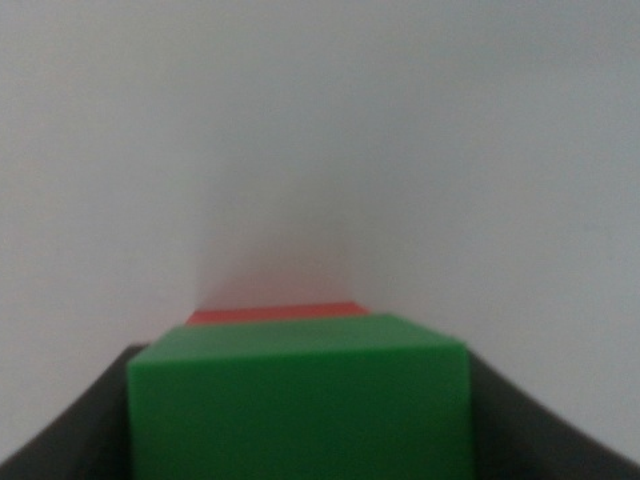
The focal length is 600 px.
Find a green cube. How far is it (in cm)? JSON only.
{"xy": [296, 399], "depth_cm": 9.7}
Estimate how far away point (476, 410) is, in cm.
9.3
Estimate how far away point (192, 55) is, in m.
0.18
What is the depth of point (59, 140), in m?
0.18
